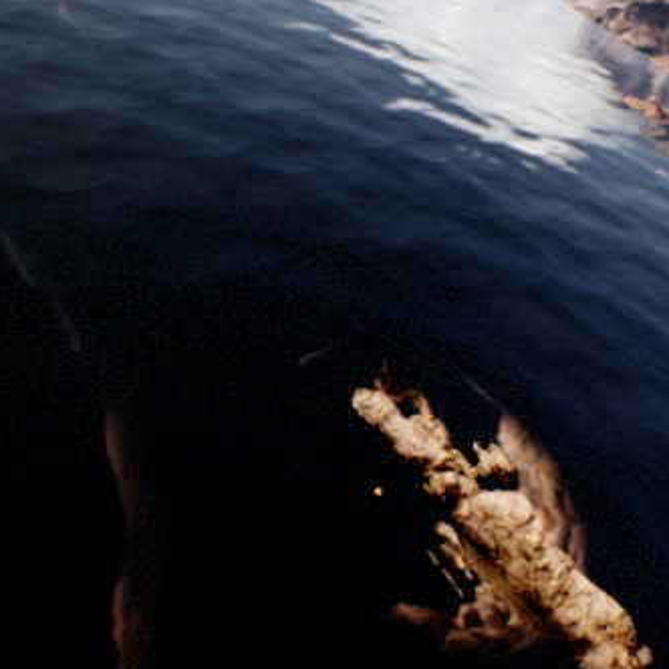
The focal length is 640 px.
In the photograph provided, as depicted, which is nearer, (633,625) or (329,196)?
(633,625)

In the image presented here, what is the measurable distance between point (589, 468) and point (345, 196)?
2686 centimetres

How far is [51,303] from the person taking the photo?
3167 centimetres

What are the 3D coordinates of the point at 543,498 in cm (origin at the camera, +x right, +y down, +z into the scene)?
(1076, 876, 3748)

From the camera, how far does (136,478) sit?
2683 cm

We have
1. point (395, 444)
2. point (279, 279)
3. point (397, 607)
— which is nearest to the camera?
point (397, 607)

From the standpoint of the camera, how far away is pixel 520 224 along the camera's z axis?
63854 mm

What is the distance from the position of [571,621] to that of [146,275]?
1063 inches

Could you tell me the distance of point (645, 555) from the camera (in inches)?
1487

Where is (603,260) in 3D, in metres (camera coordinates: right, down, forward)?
(24.19, -6.96, 65.27)

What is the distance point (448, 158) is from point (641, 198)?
28.4 meters

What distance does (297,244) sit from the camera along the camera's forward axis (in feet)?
150

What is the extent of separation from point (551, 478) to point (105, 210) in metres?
30.7

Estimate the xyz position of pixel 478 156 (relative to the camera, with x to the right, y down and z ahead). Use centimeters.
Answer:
(1492, -1944, 7334)

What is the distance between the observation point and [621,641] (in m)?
31.4

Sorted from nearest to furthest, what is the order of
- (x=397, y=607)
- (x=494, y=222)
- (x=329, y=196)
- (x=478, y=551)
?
(x=397, y=607) < (x=478, y=551) < (x=329, y=196) < (x=494, y=222)

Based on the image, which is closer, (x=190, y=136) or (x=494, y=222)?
(x=190, y=136)

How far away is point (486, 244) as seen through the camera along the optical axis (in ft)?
190

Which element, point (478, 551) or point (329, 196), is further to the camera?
point (329, 196)

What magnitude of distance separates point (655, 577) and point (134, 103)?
47445 millimetres

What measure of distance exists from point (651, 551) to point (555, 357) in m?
14.6

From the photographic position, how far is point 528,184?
239 ft

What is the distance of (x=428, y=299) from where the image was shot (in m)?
47.5
